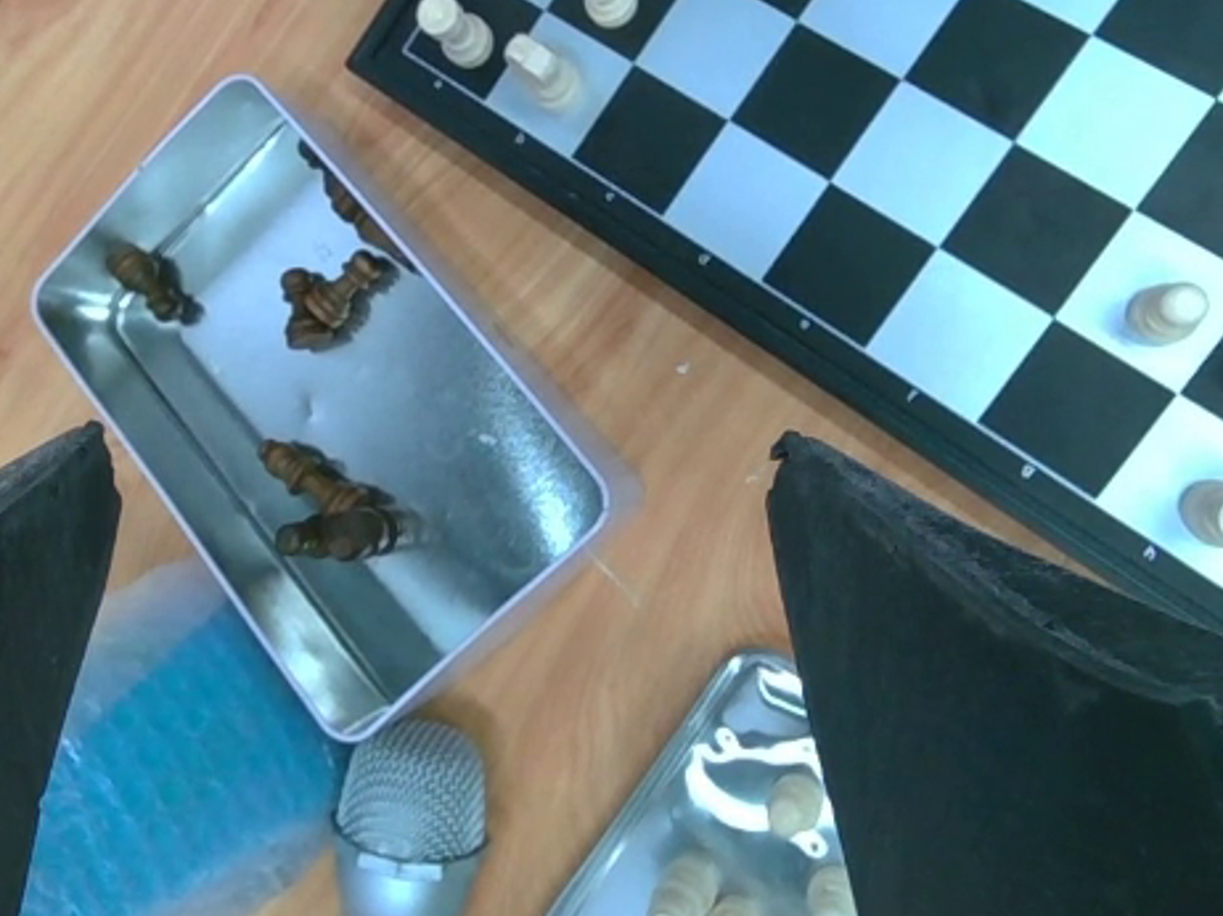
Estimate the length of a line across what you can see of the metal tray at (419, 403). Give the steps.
Real size ≈ 11.7 cm
Edges: (184, 520), (445, 284)
Size in pixels = sqrt((445 - 184)^2 + (520 - 284)^2) = 352 px
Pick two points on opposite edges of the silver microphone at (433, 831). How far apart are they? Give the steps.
Real size ≈ 4.4 cm
Edges: (337, 831), (485, 831)
Size in pixels = 485 - 337 = 148 px
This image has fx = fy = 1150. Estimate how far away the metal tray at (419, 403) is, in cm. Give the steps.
Depth = focal length * real size / size in pixels = 1150 * 11.7 / 352 = 38.2 cm
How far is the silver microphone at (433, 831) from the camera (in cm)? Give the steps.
Depth = focal length * real size / size in pixels = 1150 * 4.4 / 148 = 34.2 cm
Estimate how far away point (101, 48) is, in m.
0.457
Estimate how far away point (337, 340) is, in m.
0.407
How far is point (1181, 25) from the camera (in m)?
0.307
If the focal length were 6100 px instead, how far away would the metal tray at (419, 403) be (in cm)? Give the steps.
Depth = focal length * real size / size in pixels = 6100 * 11.7 / 352 = 202.8 cm
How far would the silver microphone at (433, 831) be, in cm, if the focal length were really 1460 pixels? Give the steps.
Depth = focal length * real size / size in pixels = 1460 * 4.4 / 148 = 43.4 cm
